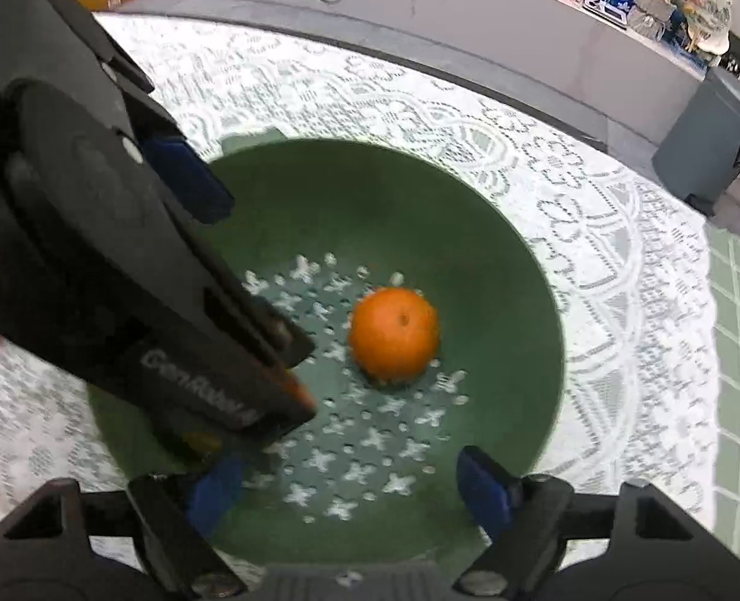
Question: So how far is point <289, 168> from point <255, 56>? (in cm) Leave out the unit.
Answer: 27.5

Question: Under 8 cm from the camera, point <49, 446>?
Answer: nope

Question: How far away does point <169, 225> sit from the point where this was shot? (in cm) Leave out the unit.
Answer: 7.7

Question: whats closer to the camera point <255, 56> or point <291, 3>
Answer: point <255, 56>

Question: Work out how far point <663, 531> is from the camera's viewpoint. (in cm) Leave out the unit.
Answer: 6.4

